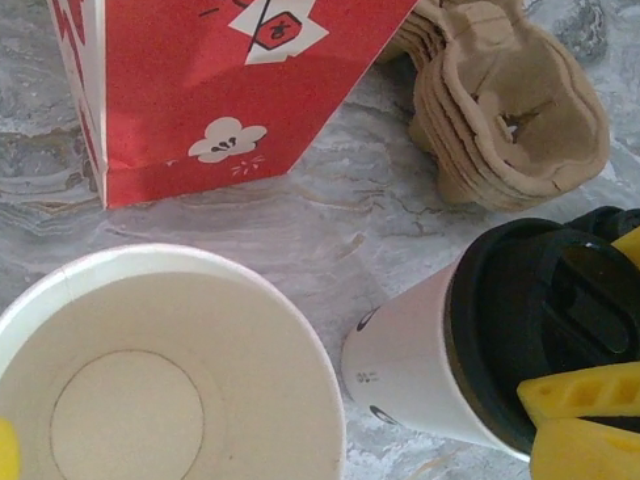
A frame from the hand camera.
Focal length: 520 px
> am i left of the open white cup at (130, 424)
nope
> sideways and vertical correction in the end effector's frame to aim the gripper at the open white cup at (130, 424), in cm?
To center the open white cup at (130, 424) on the tool axis, the gripper moves 5.8 cm to the left and 8.2 cm down.
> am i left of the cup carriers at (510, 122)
yep
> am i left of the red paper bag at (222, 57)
nope
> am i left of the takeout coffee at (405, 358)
yep
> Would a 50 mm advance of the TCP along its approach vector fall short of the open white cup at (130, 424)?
yep
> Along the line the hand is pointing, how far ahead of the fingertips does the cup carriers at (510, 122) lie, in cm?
Around 27.7 cm to go.
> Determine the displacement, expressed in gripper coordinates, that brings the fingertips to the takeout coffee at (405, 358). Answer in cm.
Go 5.4 cm to the right, 5.7 cm down and 10.3 cm forward.
